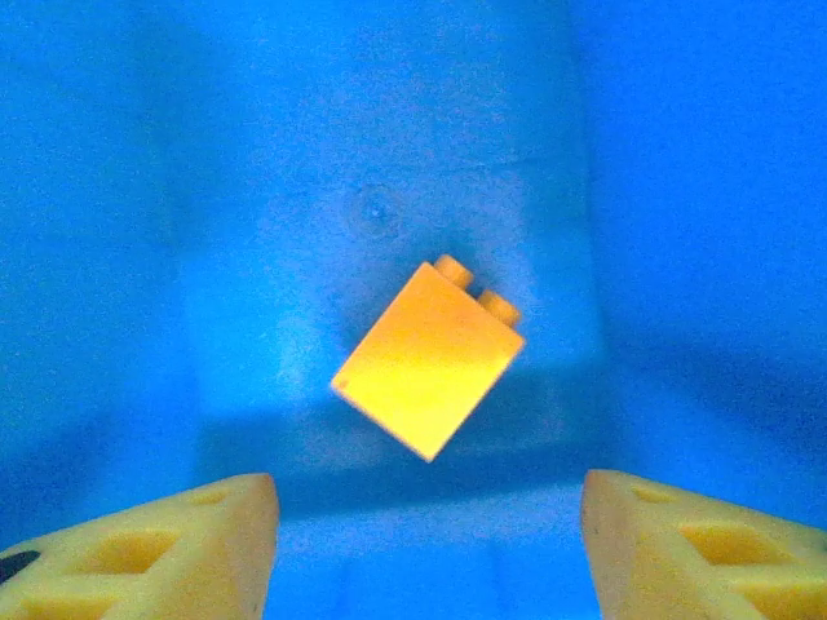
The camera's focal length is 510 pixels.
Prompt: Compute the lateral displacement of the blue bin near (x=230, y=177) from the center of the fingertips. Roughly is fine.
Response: left 6 cm

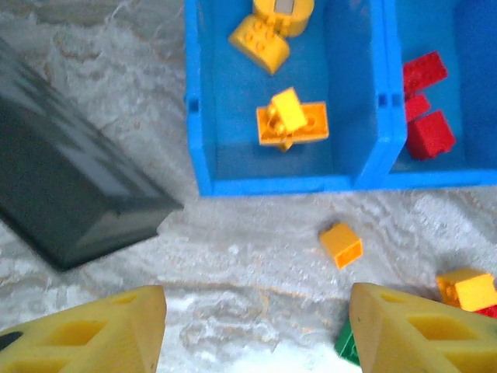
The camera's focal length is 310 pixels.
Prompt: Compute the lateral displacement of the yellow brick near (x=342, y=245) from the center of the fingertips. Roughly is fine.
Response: right 9 cm

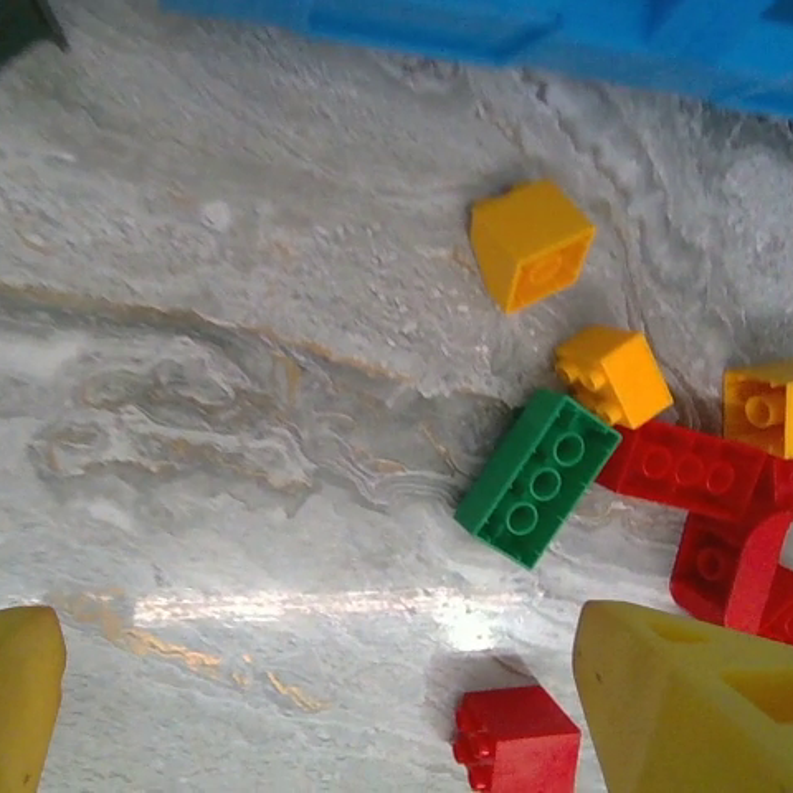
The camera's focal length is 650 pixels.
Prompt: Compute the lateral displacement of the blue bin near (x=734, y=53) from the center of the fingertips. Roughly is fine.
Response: right 13 cm

